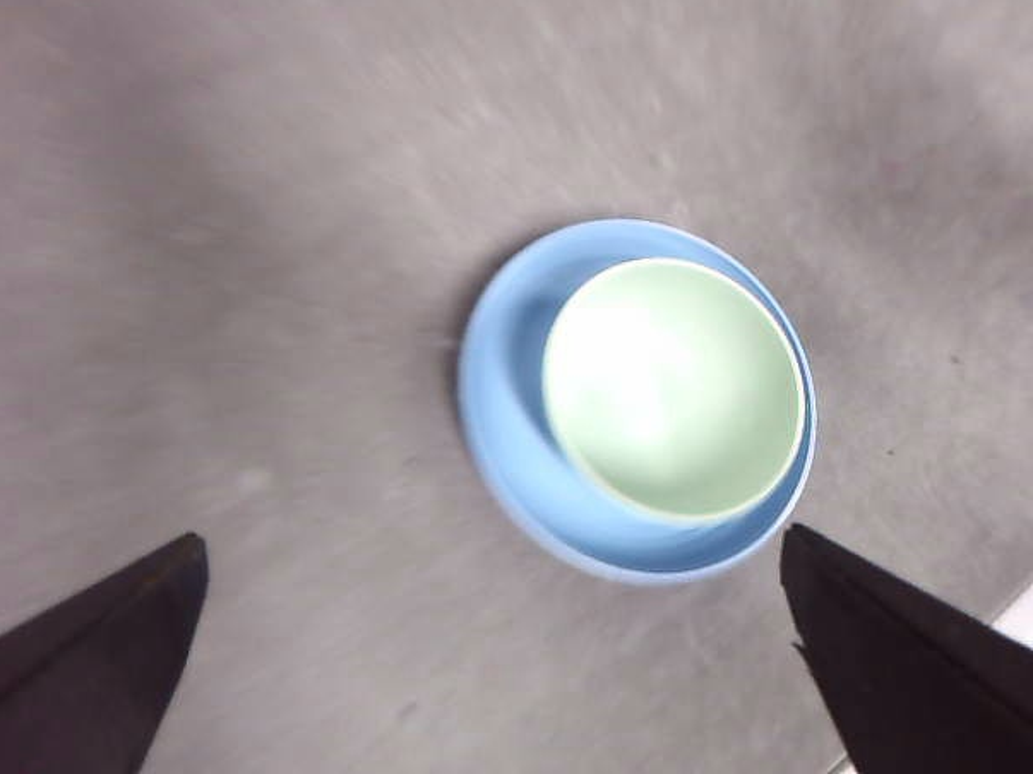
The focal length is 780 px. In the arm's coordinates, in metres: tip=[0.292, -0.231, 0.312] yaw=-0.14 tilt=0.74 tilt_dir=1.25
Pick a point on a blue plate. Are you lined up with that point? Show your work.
Blue plate: at (571, 517)
Going straight down, the gripper lands at: (412, 628)
Error right in the picture ≈ 0.081 m
Error up in the picture ≈ 0.055 m
Picture right, in the arm's axes = (cos(yaw), sin(yaw)) = (cos(-0.14), sin(-0.14)) = (0.990, -0.140)
Picture up, in the arm's axes = (-sin(yaw), cos(yaw)) = (0.140, 0.990)
Move = error right * picture right + error up * picture up = 0.081 * (0.990, -0.140) + 0.055 * (0.140, 0.990) = (0.088, 0.043) m
New position = tip + move = (0.292, -0.231) + (0.088, 0.043) = (0.380, -0.188) m
Distance to move = sqrt(0.088^2 + 0.043^2) = 0.098 m
Lined up (within 0.02 m)? 0.098 >= 0.02, so no
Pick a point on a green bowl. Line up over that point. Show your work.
Green bowl: at (674, 389)
Going straight down, the gripper lands at: (412, 628)
Error right in the picture ≈ 0.144 m
Error up in the picture ≈ 0.129 m
Picture right, in the arm's axes = (cos(yaw), sin(yaw)) = (cos(-0.14), sin(-0.14)) = (0.990, -0.140)
Picture up, in the arm's axes = (-sin(yaw), cos(yaw)) = (0.140, 0.990)
Move = error right * picture right + error up * picture up = 0.144 * (0.990, -0.140) + 0.129 * (0.140, 0.990) = (0.161, 0.108) m
New position = tip + move = (0.292, -0.231) + (0.161, 0.108) = (0.453, -0.123) m
Distance to move = sqrt(0.161^2 + 0.108^2) = 0.194 m
Lined up before the move (within 0.02 m)? 0.194 >= 0.02, so no
